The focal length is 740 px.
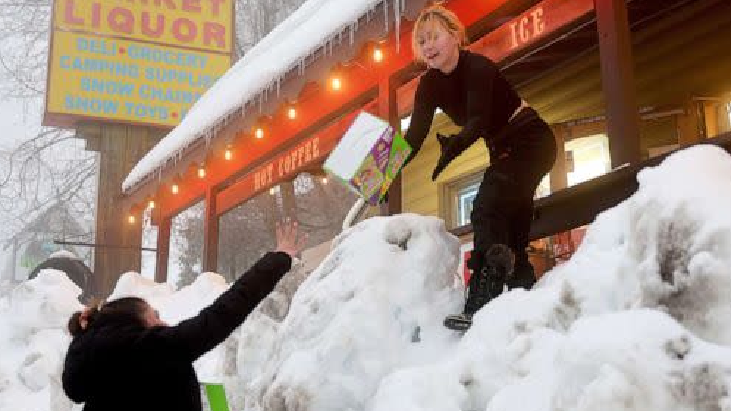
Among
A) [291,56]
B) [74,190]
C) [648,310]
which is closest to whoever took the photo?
[648,310]

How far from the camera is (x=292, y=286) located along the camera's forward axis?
651 cm

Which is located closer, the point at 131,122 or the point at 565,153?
the point at 565,153

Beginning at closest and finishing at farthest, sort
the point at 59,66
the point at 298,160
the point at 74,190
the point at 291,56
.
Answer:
1. the point at 291,56
2. the point at 298,160
3. the point at 59,66
4. the point at 74,190

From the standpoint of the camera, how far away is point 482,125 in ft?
11.8

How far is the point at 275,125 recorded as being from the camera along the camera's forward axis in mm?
10082

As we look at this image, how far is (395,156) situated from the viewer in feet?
12.3

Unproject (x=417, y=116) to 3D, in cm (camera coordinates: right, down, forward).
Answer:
(28, -47, 393)

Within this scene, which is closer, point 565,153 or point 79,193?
point 565,153

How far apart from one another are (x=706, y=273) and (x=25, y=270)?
44297 mm

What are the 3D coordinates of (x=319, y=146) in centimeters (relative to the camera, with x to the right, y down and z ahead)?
(-60, -77, 966)

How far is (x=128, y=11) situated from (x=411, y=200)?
7836mm

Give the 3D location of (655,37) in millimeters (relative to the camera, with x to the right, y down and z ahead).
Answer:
(2654, -1538, 6820)

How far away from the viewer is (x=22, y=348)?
1055 cm

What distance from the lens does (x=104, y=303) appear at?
2.86 metres

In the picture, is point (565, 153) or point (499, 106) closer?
point (499, 106)

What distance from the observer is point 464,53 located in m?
3.81

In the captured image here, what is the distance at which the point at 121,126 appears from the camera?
14.7 meters

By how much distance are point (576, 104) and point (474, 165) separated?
177cm

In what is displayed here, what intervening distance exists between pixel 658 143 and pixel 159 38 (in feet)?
35.6

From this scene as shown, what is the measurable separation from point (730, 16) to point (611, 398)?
5.26 m

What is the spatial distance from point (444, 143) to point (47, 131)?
19.2 meters

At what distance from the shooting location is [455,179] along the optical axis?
1003 centimetres
